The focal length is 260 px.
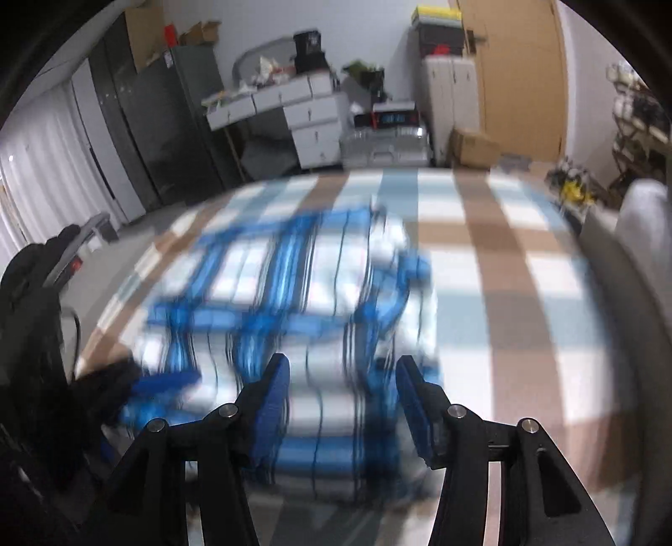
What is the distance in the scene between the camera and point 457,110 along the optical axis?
105.3 centimetres

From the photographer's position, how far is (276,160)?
5.283 ft

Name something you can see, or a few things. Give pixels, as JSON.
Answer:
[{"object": "cloth", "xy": [293, 303]}]

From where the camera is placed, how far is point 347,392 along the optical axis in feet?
0.529

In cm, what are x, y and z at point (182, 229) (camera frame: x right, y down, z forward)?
(-34.3, -12.5, 46.5)

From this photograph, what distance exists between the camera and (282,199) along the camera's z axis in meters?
0.455

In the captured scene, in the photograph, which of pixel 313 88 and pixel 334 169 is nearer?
pixel 313 88

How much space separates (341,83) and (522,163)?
1417mm

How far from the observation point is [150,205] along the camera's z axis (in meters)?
1.930

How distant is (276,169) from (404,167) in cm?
90.6

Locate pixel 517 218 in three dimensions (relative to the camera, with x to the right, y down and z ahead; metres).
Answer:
(0.242, -0.097, 0.291)

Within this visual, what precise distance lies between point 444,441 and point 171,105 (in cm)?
215.3

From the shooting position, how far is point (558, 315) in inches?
7.11

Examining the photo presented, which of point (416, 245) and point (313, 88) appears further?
point (313, 88)

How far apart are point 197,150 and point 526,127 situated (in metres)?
2.473

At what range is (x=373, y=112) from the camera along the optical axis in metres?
1.065

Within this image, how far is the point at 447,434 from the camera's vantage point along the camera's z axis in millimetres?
65

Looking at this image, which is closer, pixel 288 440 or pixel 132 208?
pixel 288 440
